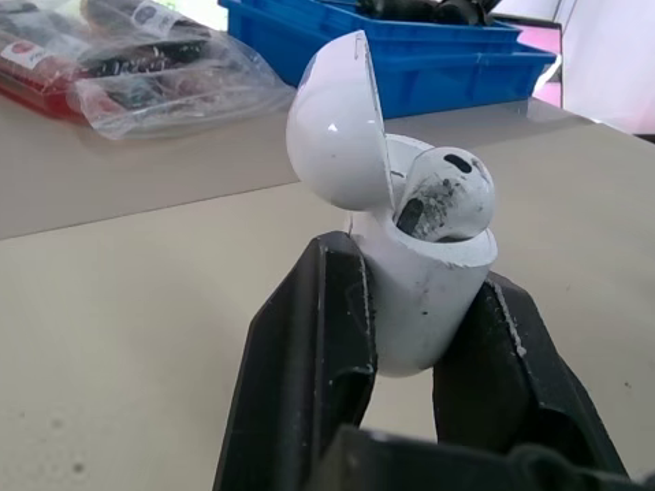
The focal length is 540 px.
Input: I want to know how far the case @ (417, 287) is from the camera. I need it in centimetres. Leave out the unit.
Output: 7.0
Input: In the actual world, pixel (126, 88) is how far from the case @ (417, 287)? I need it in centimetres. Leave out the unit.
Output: 33.5
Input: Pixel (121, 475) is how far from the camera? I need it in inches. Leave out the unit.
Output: 6.4
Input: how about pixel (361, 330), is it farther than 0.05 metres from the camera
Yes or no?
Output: Yes.
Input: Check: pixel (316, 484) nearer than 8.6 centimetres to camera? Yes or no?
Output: Yes.
